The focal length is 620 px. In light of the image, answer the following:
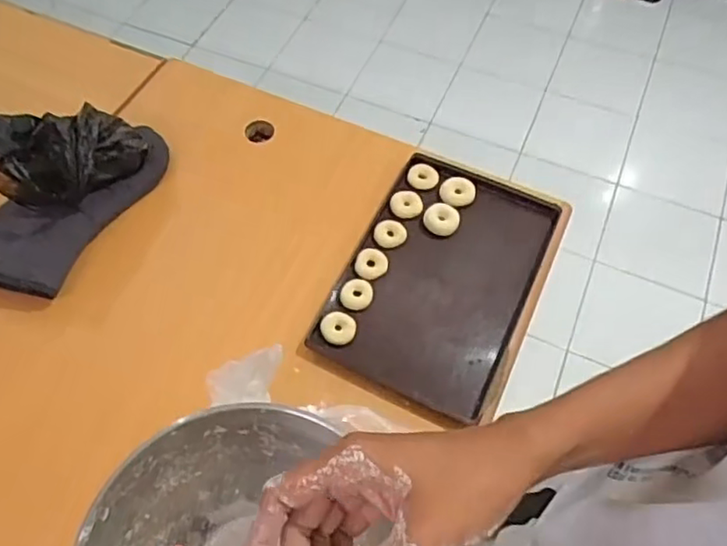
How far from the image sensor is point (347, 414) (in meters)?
0.738

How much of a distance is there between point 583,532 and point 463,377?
16.73 inches

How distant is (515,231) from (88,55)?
0.784 metres

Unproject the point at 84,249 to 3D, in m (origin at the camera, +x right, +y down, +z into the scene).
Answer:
(-0.396, -0.033, 0.858)

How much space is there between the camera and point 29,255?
83.6 cm

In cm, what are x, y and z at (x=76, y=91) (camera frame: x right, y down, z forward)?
(-50.2, -31.8, 105.8)

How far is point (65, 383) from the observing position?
84.3 cm

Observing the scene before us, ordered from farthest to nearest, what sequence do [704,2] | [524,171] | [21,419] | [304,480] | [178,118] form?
[704,2]
[524,171]
[178,118]
[21,419]
[304,480]

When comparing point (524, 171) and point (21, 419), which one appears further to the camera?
point (524, 171)

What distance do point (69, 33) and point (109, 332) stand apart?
0.572m

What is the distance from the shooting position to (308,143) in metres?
0.996

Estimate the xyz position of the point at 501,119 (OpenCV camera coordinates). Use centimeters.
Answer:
(42.3, -47.2, 195.8)

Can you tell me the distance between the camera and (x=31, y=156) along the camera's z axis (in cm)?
76.2

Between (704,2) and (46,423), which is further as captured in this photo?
(704,2)

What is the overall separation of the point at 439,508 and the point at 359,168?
29.23 inches

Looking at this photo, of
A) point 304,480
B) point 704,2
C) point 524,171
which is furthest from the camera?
point 704,2

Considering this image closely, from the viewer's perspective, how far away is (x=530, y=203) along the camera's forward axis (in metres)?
0.952

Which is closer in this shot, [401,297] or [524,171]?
[401,297]

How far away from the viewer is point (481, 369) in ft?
2.744

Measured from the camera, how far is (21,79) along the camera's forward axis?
1072mm

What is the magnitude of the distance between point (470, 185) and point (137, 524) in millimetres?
652

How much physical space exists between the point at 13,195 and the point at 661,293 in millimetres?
1555

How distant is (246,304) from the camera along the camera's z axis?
94.0cm
